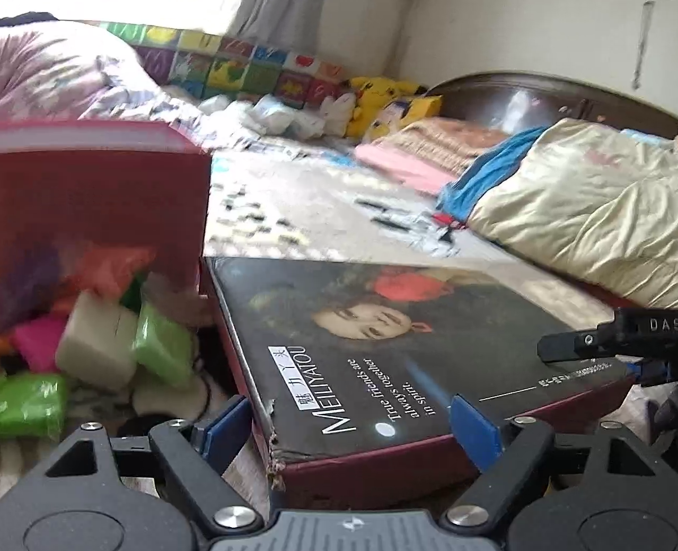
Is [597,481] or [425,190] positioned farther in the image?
[425,190]

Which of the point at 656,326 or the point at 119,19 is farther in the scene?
the point at 119,19

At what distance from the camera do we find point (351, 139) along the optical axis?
1810 millimetres

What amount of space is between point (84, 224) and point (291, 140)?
51.66 inches

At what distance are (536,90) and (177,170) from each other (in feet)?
4.899

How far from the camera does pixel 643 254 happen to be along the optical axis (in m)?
0.536

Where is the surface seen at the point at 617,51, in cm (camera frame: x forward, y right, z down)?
(100.9, 100.3, -85.0)

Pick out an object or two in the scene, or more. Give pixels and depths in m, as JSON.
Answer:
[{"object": "red box", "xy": [63, 200], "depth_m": 0.206}, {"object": "flat dark lid", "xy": [408, 343], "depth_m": 0.216}]

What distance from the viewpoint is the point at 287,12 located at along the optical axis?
1585 millimetres

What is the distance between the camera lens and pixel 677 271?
49.6cm

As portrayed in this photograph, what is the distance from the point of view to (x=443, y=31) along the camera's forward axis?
1714mm

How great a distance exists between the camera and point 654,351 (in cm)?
18.1

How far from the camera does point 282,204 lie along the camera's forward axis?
58.7 centimetres

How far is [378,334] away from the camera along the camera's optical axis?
0.220 meters

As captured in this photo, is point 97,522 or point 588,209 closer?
point 97,522

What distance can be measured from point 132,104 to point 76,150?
40.67 inches

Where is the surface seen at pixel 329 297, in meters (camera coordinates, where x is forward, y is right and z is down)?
(0.248, -0.006, 0.014)

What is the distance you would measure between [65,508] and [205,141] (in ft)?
3.494
